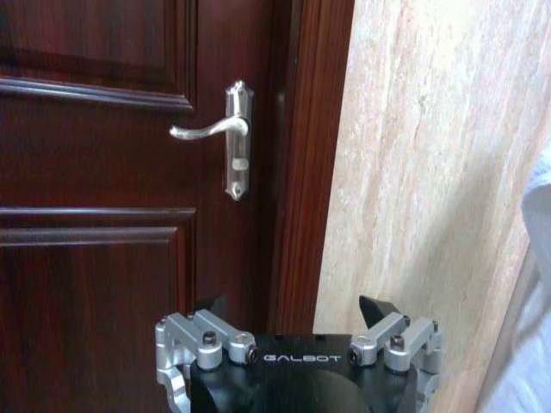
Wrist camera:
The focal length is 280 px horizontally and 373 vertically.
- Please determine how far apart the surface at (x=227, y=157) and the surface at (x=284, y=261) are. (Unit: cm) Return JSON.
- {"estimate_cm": 16.0}
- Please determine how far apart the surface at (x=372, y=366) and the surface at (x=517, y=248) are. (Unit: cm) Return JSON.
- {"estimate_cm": 61.9}
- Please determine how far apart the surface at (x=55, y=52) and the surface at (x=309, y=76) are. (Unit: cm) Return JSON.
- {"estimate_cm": 34.3}
